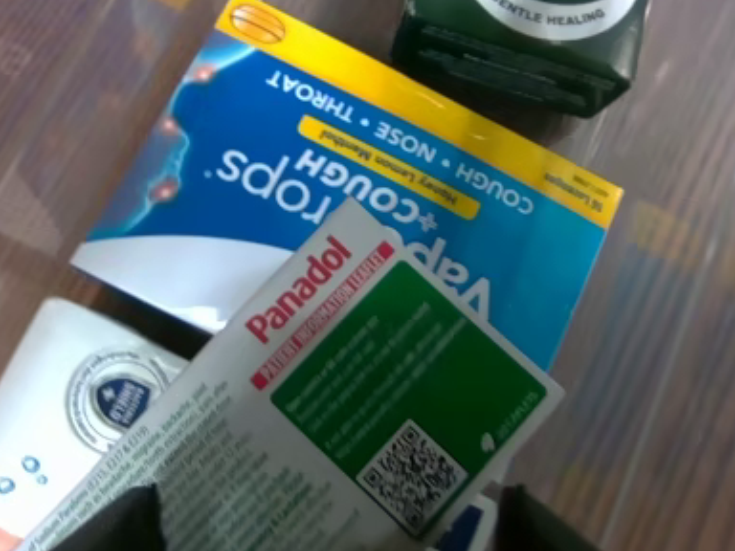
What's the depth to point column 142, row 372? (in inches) approx. 4.9 in
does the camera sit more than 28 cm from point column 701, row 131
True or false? false
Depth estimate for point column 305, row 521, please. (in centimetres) approx. 9.9 cm
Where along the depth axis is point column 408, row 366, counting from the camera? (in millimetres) approx. 106 mm
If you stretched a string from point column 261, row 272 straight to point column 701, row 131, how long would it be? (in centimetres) approx. 15.2 cm
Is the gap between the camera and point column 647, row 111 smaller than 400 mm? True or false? true
